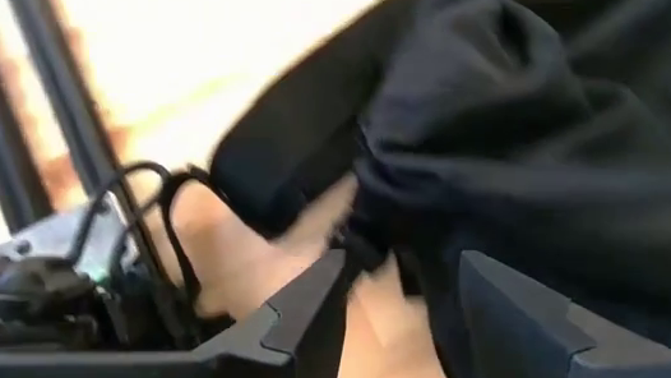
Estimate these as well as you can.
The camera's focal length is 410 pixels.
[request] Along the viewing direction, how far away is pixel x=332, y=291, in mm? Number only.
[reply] 79
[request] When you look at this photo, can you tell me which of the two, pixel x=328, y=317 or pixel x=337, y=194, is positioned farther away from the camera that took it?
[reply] pixel x=337, y=194
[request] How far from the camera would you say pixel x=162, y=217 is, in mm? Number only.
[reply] 294
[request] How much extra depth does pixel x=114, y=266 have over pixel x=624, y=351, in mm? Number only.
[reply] 207
